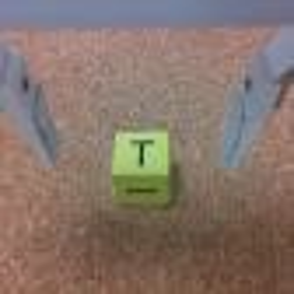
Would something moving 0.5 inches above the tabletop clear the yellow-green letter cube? no
